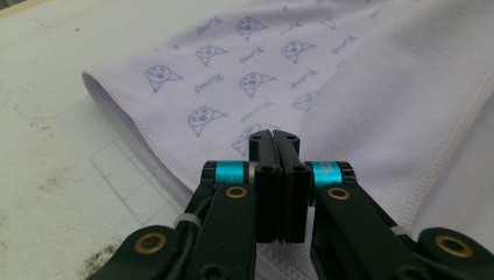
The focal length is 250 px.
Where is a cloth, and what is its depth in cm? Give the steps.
Position in the image: (359, 74)
Opposite edges: (107, 113), (478, 113)
Span in the image = 478 - 107 = 371 px
Physical span ≈ 27.6 cm
Depth = focal length · physical span / span in the image = 250 · 27.6 / 371 = 18.6 cm
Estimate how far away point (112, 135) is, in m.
0.193
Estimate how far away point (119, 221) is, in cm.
15.5
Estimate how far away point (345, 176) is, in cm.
8.6
